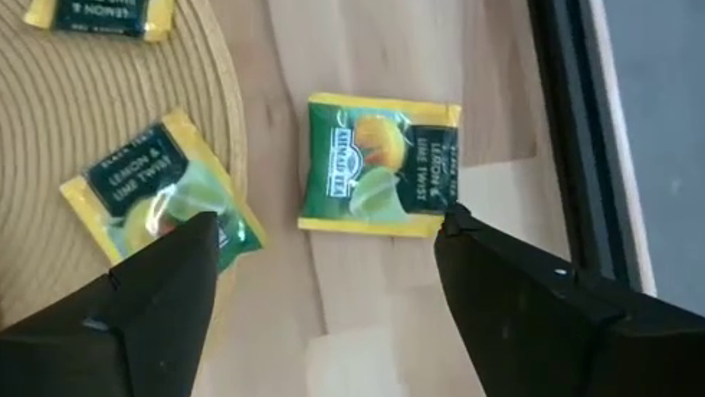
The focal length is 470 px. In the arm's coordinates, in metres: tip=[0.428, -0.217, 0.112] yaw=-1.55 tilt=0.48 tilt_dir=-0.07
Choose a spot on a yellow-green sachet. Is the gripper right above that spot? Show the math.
Yellow-green sachet: pixel (379, 167)
Going straight down, the gripper lands at: (304, 223)
Offset right in the picture ≈ 0.036 m
Offset up in the picture ≈ 0.025 m
Picture right, in the arm's axes = (cos(yaw), sin(yaw)) = (cos(-1.55), sin(-1.55)) = (0.021, -1.000)
Picture up, in the arm's axes = (-sin(yaw), cos(yaw)) = (1.000, 0.021)
Move = offset right * picture right + offset up * picture up = 0.036 * (0.021, -1.000) + 0.025 * (1.000, 0.021) = (0.026, -0.035) m
Target = tip + move = (0.428, -0.217) + (0.026, -0.035) = (0.454, -0.252) m
Distance to move = sqrt(0.026^2 + (-0.035)^2) = 0.044 m
Lined up (within 0.02 m)? 0.044 >= 0.02, so no
